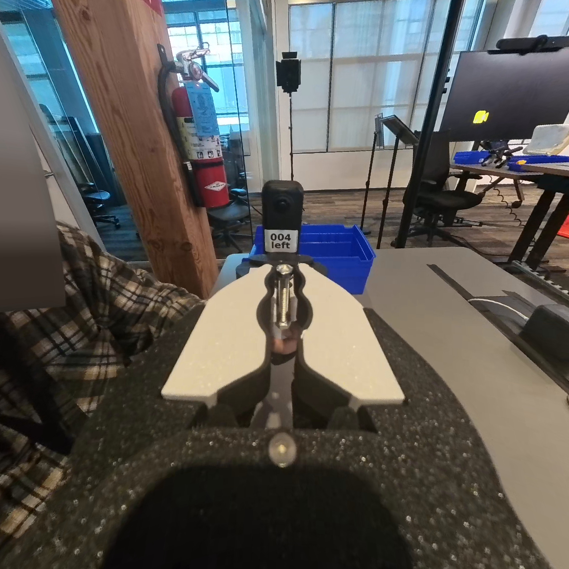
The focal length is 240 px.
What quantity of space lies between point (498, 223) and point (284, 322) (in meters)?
4.16

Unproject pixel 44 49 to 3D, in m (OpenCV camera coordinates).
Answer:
(-3.261, -3.193, 3.241)

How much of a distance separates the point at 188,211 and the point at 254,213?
3.18 m

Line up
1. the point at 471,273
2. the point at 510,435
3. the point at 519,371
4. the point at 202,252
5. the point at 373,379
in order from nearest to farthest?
the point at 373,379 < the point at 510,435 < the point at 519,371 < the point at 471,273 < the point at 202,252

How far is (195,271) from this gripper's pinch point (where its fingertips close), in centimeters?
74.5

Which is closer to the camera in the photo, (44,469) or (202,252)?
(44,469)

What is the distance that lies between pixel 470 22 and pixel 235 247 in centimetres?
523.5

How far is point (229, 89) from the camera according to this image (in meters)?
3.97

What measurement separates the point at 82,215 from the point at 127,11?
1963mm

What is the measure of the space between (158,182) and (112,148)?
0.13m

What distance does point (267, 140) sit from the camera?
167.71 inches

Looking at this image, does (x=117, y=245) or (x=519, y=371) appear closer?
(x=519, y=371)

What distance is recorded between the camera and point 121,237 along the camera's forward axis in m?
3.22

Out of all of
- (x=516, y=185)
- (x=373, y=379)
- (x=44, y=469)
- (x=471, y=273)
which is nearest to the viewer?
(x=373, y=379)

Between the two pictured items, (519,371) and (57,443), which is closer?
(57,443)

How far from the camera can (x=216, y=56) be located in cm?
378.1

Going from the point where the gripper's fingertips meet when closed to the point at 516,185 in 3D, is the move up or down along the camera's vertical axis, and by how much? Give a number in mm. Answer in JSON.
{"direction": "up", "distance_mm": 1487}

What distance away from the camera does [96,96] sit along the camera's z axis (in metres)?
0.58

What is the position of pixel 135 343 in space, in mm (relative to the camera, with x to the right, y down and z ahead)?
(-255, 102, 408)

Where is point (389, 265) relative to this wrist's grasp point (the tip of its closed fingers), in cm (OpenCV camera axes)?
(29.9, -4.6, 53.4)

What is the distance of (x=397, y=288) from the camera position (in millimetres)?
575

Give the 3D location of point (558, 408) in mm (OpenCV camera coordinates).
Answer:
(365, 165, 318)

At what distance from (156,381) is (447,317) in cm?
55.1

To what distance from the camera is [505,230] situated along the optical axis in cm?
292.4

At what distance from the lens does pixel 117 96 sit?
57.7cm

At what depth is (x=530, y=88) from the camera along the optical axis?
10.237 feet

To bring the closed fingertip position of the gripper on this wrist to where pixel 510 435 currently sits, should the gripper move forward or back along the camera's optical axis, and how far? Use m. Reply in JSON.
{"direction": "forward", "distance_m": 0.149}
